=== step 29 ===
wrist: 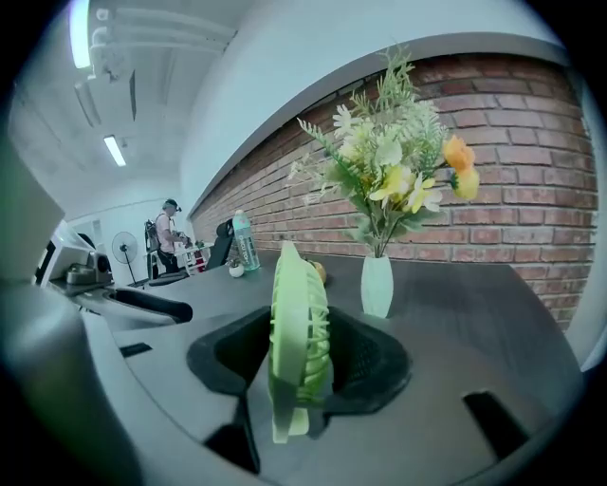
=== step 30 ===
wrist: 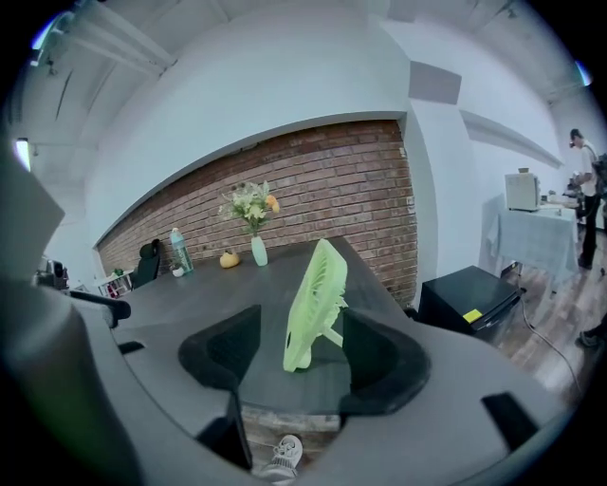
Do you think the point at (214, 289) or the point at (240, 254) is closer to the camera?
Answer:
the point at (214, 289)
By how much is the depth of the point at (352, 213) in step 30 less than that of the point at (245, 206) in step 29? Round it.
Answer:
28 centimeters
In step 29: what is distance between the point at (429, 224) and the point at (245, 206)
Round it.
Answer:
116 centimeters
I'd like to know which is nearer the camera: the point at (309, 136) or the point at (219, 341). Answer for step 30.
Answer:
the point at (219, 341)
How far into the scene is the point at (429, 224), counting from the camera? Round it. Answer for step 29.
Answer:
37 centimeters
